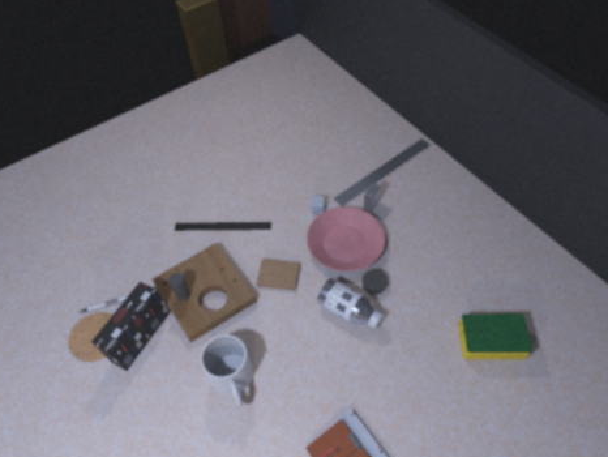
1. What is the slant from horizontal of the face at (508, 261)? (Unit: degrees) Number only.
0
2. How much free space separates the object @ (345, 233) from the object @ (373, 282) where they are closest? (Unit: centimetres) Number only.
0.9
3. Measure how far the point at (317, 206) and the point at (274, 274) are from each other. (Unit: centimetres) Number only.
17.4
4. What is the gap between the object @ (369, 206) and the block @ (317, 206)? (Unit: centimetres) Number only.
8.1
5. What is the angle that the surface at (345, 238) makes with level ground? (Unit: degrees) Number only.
0
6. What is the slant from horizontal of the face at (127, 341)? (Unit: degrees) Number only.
90
